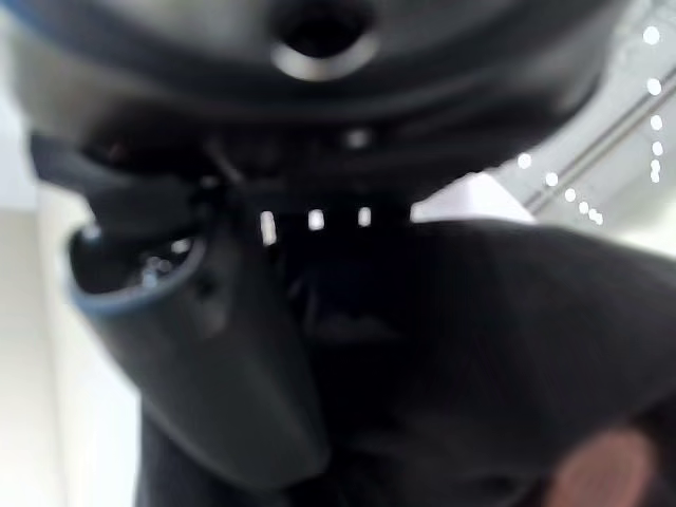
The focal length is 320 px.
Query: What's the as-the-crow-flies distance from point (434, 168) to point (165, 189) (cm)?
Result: Approximately 5.8 cm.
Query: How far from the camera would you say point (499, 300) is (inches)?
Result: Approximately 4.2 in.
